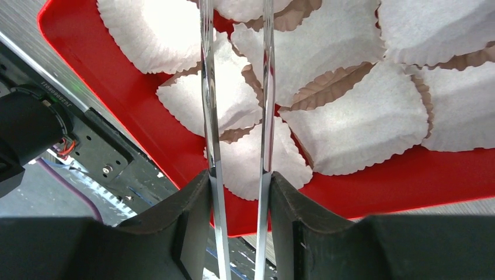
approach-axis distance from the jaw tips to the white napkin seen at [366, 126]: 1.8 in
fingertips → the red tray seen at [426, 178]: 4.6 in
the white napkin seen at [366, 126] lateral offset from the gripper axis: 3.6 in to the right
